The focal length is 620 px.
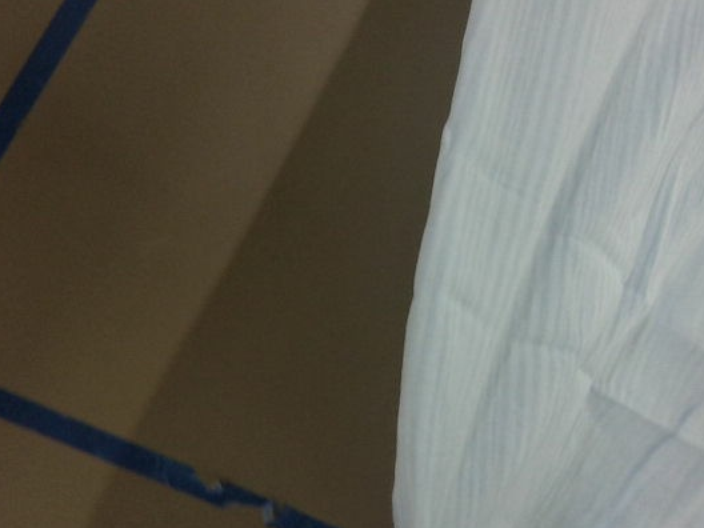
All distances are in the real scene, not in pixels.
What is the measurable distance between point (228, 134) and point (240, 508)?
160mm

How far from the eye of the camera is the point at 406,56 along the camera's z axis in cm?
28.3

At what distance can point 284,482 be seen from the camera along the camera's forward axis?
0.27 metres

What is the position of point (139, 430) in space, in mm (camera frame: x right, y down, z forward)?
(-87, 68, 259)

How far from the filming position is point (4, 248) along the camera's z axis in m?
0.25

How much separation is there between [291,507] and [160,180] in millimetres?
151

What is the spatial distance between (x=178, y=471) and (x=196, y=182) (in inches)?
4.78

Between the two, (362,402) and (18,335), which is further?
(362,402)

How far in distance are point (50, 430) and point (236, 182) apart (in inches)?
4.90

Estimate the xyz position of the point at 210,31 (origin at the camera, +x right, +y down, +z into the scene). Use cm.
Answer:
(-6.1, -10.1, 26.9)

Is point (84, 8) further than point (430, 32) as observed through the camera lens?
No

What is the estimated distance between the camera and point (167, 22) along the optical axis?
265mm

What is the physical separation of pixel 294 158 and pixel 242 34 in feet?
0.19

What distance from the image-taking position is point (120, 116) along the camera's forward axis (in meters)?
0.26

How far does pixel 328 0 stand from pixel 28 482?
23.8 cm

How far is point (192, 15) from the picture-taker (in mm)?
268

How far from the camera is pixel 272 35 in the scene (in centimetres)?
27.4

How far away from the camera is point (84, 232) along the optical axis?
0.25 metres

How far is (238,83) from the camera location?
0.27 meters

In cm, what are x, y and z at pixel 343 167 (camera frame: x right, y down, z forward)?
(-0.4, -4.3, 27.7)
